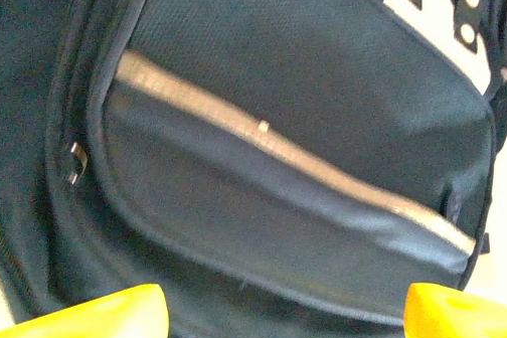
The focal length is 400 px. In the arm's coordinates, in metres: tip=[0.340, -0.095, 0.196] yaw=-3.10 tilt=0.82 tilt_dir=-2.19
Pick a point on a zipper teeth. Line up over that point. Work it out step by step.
Zipper teeth: pixel (136, 72)
Going straight down, the gripper lands at: (188, 271)
Error right in the image ≈ -0.025 m
Error up in the image ≈ 0.069 m
Image right, in the arm's axes = (cos(yaw), sin(yaw)) = (cos(-3.10), sin(-3.10)) = (-0.999, -0.042)
Image up, in the arm's axes = (-sin(yaw), cos(yaw)) = (0.042, -0.999)
Move = error right × image right + error up × image up = -0.025 × (-0.999, -0.042) + 0.069 × (0.042, -0.999) = (0.028, -0.068) m
Goal = tip + move = (0.340, -0.095) + (0.028, -0.068) = (0.368, -0.163) m
Distance to move = √(0.028² + (-0.068)²) = 0.074 m
Lined up before moving (within 0.02 m)? 0.074 ≥ 0.02, so no
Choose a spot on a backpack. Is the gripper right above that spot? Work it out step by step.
Backpack: pixel (212, 123)
Going straight down, the gripper lands at: (188, 271)
Error right in the image ≈ 0.003 m
Error up in the image ≈ 0.055 m
Image right, in the arm's axes = (cos(yaw), sin(yaw)) = (cos(-3.10), sin(-3.10)) = (-0.999, -0.042)
Image up, in the arm's axes = (-sin(yaw), cos(yaw)) = (0.042, -0.999)
Move = error right × image right + error up × image up = 0.003 × (-0.999, -0.042) + 0.055 × (0.042, -0.999) = (-0.001, -0.055) m
Goal = tip + move = (0.340, -0.095) + (-0.001, -0.055) = (0.339, -0.150) m
Distance to move = √((-0.001)² + (-0.055)²) = 0.055 m
Lined up (within 0.02 m)? 0.055 ≥ 0.02, so no
